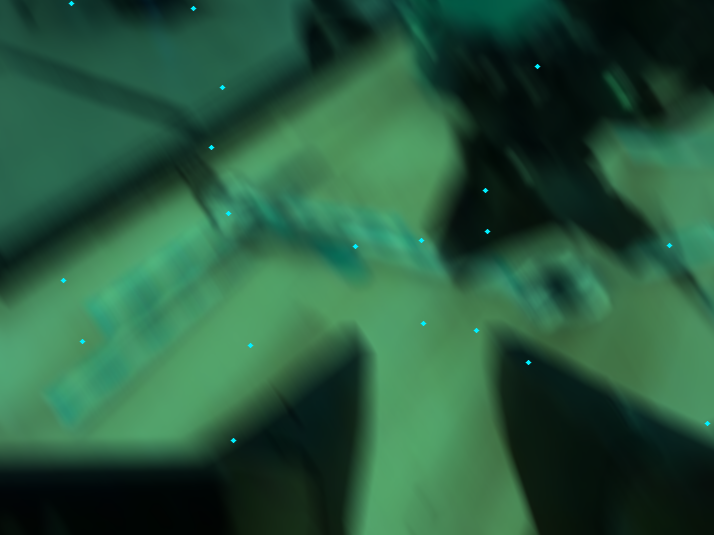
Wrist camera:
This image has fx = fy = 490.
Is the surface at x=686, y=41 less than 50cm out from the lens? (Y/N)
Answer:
Y.
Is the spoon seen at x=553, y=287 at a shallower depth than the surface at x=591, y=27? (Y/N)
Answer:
N.
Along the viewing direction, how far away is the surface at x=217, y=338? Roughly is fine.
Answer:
Roughly 31cm.
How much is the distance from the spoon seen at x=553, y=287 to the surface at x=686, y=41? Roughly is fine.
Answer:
Roughly 16cm.
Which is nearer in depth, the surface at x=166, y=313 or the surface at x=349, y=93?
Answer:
The surface at x=166, y=313.
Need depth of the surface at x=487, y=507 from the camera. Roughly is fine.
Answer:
Roughly 23cm.
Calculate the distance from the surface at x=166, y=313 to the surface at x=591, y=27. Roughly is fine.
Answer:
Roughly 29cm.
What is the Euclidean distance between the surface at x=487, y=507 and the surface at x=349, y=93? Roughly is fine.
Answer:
Roughly 43cm.
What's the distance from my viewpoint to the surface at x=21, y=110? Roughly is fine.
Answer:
Roughly 230cm.
